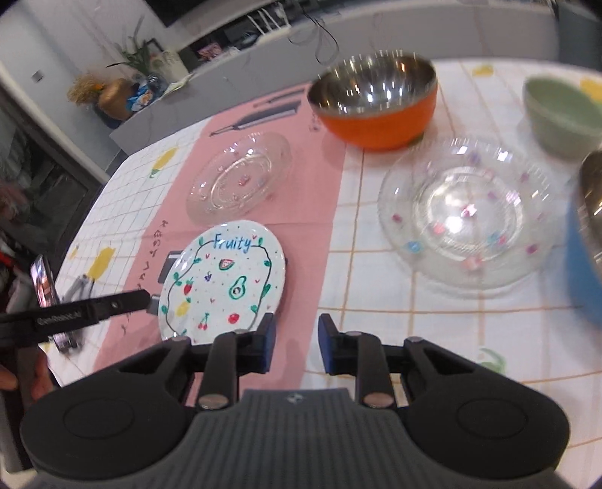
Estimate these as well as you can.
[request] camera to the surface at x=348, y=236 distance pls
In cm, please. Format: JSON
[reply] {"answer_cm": 23.4}
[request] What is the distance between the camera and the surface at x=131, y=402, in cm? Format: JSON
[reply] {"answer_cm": 4.9}
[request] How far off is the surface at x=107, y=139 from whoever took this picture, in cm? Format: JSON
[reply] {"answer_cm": 200.9}
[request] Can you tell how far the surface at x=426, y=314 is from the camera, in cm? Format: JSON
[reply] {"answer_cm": 17.5}
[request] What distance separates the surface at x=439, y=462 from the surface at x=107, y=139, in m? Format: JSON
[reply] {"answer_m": 2.870}
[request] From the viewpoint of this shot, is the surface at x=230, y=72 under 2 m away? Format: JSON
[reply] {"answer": true}
